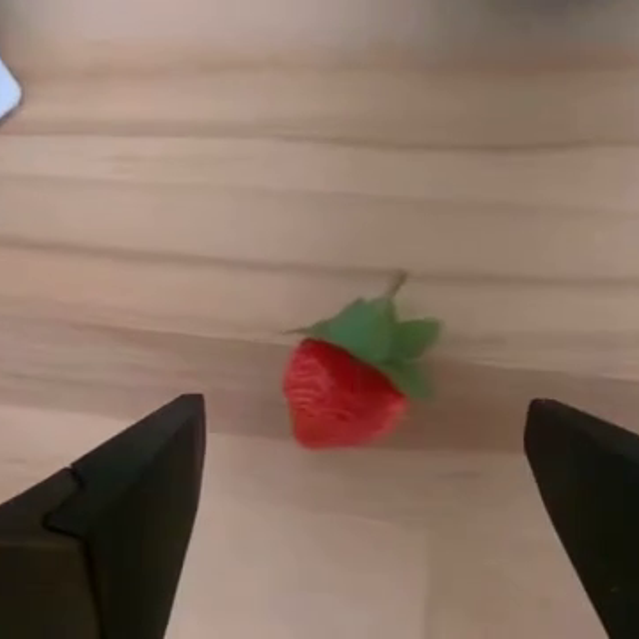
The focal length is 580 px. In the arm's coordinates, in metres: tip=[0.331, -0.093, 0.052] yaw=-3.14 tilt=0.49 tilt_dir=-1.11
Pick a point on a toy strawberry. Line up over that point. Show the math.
Toy strawberry: at (347, 380)
Spot straight below the gripper: (380, 410)
Offset right in the image: about -0.008 m
Offset up in the image: about 0.008 m
Image right, in the arm's axes = (cos(yaw), sin(yaw)) = (cos(-3.14), sin(-3.14)) = (-1.000, -0.002)
Image up, in the arm's axes = (-sin(yaw), cos(yaw)) = (0.002, -1.000)
Move = offset right * image right + offset up * image up = -0.008 * (-1.000, -0.002) + 0.008 * (0.002, -1.000) = (0.008, -0.008) m
Goal = tip + move = (0.331, -0.093) + (0.008, -0.008) = (0.339, -0.101) m
Distance to move = sqrt(0.008^2 + (-0.008)^2) = 0.011 m
Lined up already (within 0.02 m)? 0.011 < 0.02, so yes
